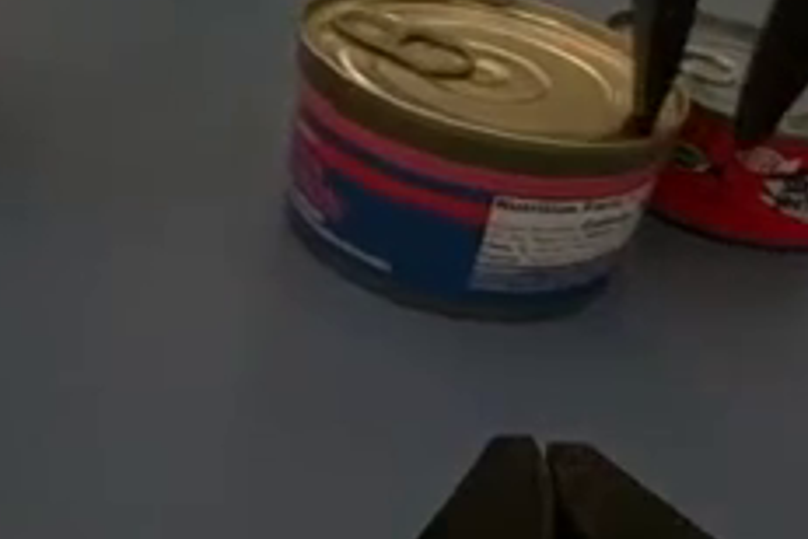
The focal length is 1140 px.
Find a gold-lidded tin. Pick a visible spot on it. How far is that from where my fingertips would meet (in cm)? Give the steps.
Where the fingertips would meet: at (560, 502), depth ~ 11.0 cm
Gold-lidded tin: at (473, 159), depth ~ 21.5 cm
Forward = object depth - fingertip depth = 21.5 - 11.0 = 10.5 cm
Right of the fingertips ~ -0.7 cm
Down from the fingertips ~ -4.6 cm
Straight-line distance = sqrt(forward**2 + right**2 + down**2) = sqrt(10.5**2 + (-0.7)**2 + (-4.6)**2) = 11.5 cm
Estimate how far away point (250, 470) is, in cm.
18.5
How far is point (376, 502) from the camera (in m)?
0.185
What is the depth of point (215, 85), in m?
0.301
